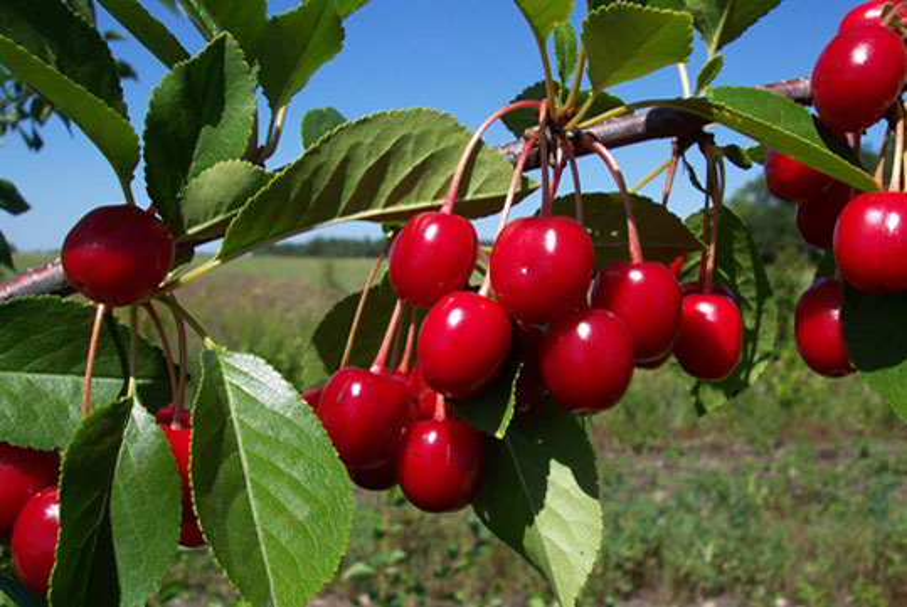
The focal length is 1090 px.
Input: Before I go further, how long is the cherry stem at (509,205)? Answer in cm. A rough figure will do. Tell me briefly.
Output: Around 3cm, longest side.
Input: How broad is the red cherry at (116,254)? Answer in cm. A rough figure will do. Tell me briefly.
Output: About 2cm, judging by the image.
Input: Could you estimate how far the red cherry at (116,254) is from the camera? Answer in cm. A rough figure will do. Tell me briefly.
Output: About 19cm.
